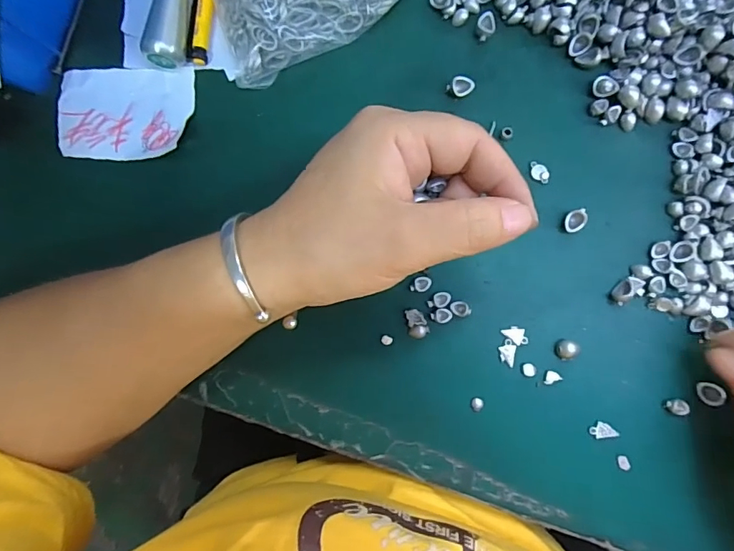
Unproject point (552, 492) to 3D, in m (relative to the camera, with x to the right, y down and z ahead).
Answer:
(0.096, 0.113, 0.237)

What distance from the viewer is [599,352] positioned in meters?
0.24

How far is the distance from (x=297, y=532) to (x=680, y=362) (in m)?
0.20

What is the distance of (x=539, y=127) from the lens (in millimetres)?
245

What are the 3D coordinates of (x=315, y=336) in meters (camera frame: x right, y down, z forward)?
(-0.028, 0.033, 0.247)

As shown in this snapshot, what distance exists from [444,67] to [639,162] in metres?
0.12

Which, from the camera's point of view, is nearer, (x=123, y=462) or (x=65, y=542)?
(x=65, y=542)

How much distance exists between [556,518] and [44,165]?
0.34m

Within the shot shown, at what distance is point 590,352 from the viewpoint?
0.24 meters

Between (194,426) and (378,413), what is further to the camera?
(194,426)

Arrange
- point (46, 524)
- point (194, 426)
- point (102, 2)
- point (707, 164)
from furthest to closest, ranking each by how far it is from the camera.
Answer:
point (194, 426), point (102, 2), point (707, 164), point (46, 524)

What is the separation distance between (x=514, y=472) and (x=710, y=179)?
0.596 ft

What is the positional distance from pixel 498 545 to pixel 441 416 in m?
0.06

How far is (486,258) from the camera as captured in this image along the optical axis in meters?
0.24

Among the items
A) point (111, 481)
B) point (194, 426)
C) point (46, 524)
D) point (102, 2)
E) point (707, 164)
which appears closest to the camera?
point (46, 524)

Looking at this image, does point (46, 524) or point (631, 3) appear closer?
point (46, 524)

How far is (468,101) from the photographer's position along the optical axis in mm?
247

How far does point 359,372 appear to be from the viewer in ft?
0.81

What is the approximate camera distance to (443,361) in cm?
24.3

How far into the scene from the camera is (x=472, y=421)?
0.24 meters

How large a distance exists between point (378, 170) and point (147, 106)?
165 millimetres

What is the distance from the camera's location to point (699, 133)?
23.4 centimetres

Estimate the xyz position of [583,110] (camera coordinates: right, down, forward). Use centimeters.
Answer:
(11.6, -8.8, 24.4)
